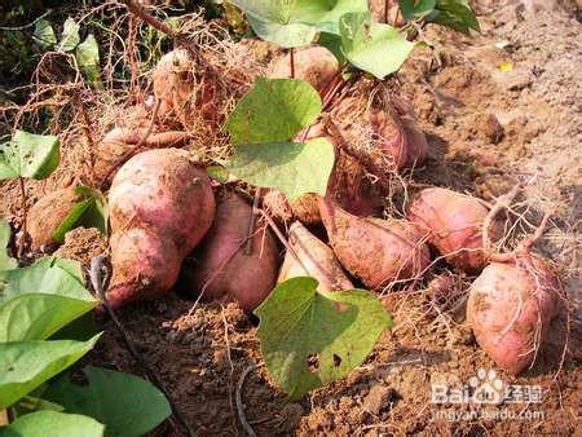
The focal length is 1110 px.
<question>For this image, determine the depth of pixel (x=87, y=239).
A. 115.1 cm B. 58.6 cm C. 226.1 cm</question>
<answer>A. 115.1 cm</answer>
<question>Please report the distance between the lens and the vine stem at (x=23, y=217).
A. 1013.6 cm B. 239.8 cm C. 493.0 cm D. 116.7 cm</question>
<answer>D. 116.7 cm</answer>
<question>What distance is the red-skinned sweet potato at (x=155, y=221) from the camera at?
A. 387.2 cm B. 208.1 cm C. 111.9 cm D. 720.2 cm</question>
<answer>C. 111.9 cm</answer>
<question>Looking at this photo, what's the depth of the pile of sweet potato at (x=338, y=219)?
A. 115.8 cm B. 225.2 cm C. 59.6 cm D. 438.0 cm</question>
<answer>A. 115.8 cm</answer>
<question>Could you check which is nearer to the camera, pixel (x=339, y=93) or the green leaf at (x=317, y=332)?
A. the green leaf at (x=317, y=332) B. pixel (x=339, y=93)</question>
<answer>A. the green leaf at (x=317, y=332)</answer>
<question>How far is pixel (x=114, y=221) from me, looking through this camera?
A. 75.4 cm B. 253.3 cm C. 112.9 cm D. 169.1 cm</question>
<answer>C. 112.9 cm</answer>
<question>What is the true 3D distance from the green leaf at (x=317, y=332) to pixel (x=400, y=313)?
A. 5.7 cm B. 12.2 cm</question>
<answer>B. 12.2 cm</answer>
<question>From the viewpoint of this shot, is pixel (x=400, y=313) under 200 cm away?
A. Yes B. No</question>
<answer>A. Yes</answer>
